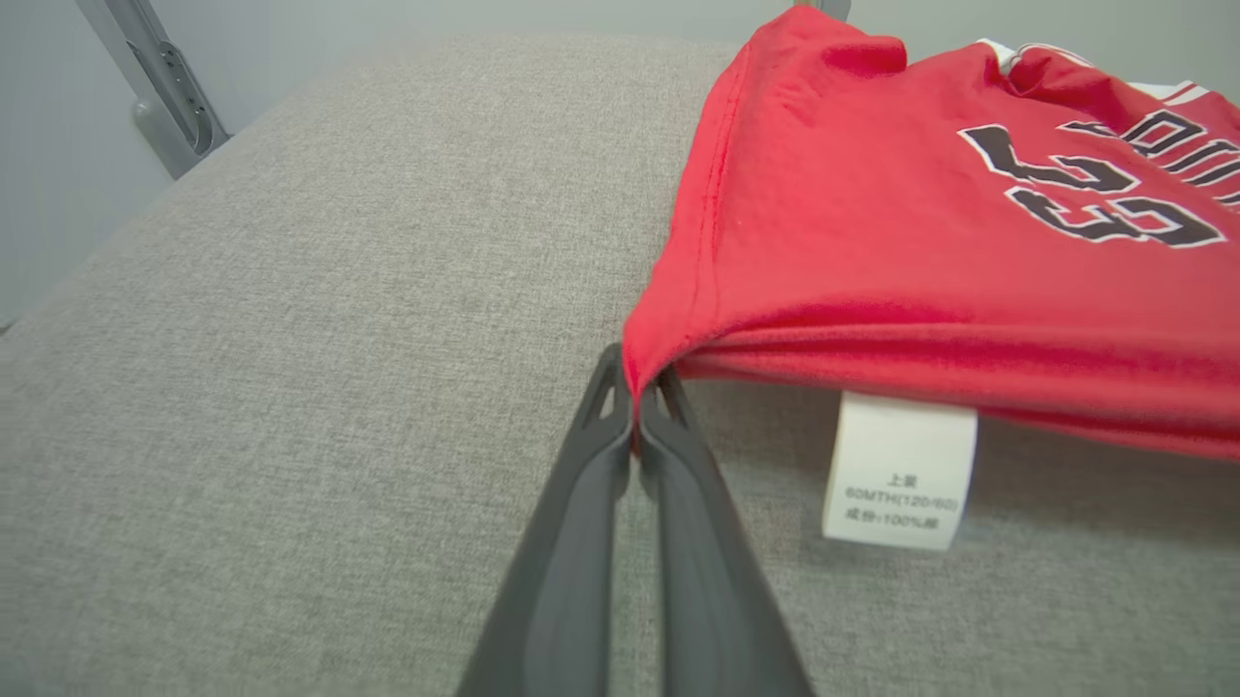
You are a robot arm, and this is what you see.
**Question:** Do you know how wide the label is in centimetres? No need to be exact.
**Answer:** roughly 3 centimeters

